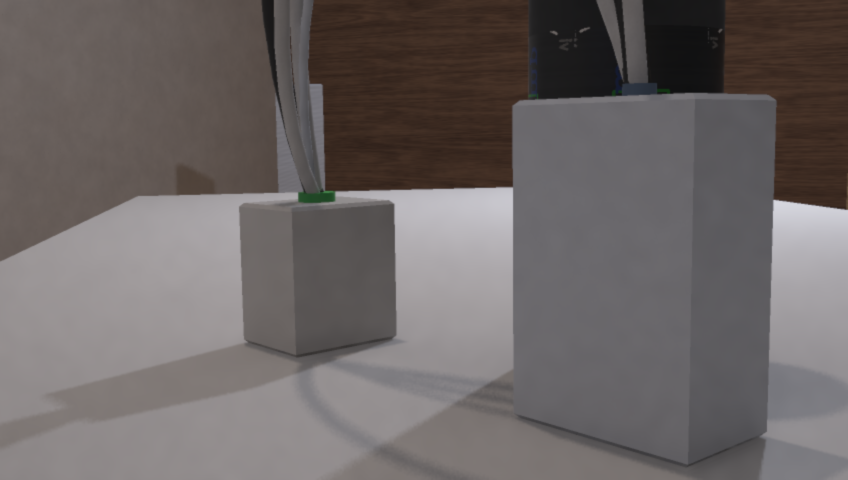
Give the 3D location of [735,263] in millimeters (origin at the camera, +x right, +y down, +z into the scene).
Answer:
(106, 8, 325)

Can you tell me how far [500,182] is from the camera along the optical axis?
3694mm

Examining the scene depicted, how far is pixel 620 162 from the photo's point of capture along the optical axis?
0.33 m

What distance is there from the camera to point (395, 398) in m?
0.41

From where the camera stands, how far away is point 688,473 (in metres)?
0.31

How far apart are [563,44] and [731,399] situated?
0.548 feet

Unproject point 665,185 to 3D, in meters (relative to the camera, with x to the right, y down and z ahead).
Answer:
(0.079, -0.018, 0.312)

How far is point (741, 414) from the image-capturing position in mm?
335

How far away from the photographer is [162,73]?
128.31 inches

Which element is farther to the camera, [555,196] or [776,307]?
[776,307]

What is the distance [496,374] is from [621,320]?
0.398 ft

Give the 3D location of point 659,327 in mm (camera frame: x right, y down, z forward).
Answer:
(79, 29, 319)

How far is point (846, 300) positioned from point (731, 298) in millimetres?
335

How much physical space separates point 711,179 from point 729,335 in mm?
56

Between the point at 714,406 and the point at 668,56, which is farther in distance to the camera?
the point at 668,56

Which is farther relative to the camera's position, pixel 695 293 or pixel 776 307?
pixel 776 307

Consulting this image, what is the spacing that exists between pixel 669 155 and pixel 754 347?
0.263 ft

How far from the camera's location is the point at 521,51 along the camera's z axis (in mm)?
3606

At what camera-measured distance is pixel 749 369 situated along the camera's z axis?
13.24 inches

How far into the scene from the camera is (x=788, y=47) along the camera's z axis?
3.27 meters

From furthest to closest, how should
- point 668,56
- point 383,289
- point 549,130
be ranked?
point 383,289 > point 668,56 > point 549,130

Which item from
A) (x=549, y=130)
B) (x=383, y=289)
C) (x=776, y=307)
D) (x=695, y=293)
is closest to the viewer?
(x=695, y=293)

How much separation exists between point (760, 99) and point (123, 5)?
3.02 meters
